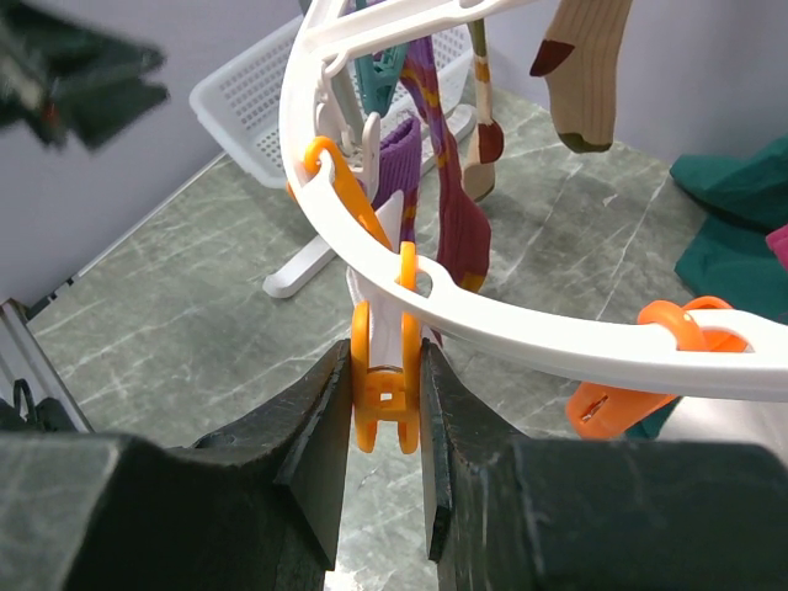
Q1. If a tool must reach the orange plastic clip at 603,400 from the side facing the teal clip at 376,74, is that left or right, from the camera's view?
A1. Left

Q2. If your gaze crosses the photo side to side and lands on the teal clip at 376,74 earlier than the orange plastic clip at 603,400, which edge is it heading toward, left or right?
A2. Right

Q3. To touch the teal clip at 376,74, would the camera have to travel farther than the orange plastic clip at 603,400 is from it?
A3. Yes

